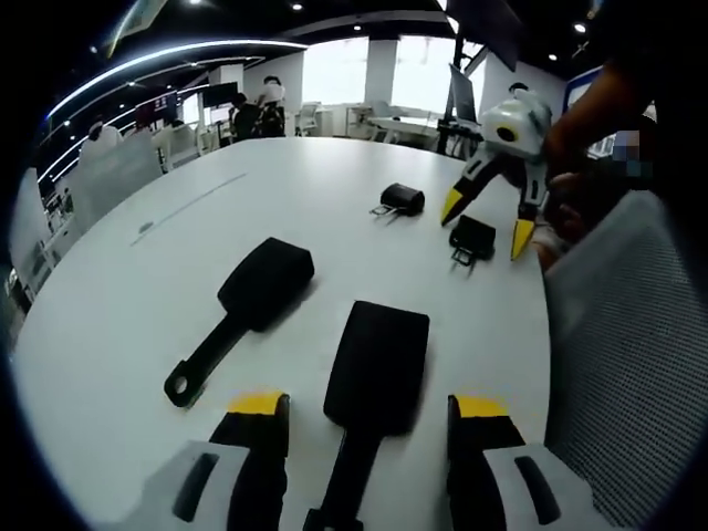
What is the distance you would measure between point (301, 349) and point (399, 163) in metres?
0.48

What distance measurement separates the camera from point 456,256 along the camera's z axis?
9.20 inches

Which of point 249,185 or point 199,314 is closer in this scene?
point 199,314

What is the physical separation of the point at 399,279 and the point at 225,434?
0.581 ft

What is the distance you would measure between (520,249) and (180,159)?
2.87m

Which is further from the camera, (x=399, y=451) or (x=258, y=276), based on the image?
(x=258, y=276)

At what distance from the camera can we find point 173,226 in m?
0.28

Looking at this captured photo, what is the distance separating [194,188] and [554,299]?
68.5 cm

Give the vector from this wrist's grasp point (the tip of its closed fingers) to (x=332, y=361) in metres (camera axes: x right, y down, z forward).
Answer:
(-0.025, -0.007, 0.032)

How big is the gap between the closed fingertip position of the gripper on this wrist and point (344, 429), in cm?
2.9

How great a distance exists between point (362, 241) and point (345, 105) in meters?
4.40

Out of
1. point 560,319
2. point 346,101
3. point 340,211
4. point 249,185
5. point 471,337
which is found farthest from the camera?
point 346,101

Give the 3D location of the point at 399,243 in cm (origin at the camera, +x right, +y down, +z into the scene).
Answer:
(3.8, -4.1, 24.5)

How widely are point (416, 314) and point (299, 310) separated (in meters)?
0.09

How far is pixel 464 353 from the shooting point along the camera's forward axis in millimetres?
153

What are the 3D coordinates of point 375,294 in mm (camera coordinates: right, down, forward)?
(9, 10, 191)

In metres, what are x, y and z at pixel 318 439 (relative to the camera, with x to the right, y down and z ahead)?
(-0.026, 0.089, 0.109)

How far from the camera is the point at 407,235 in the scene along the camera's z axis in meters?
0.26

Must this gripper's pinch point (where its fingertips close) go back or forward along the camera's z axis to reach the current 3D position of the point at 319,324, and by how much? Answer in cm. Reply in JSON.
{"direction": "forward", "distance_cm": 5.2}

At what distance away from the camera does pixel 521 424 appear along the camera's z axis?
110mm

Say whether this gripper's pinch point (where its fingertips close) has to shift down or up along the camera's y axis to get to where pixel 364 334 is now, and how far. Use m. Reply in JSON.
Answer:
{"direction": "up", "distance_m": 0.029}

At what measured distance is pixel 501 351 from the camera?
0.502ft

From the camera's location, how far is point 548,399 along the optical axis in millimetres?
119

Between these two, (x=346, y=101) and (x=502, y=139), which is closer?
(x=502, y=139)

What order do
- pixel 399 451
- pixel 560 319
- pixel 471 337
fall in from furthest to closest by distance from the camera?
pixel 560 319
pixel 471 337
pixel 399 451

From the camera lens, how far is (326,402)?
0.11m

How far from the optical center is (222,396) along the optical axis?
0.395 feet
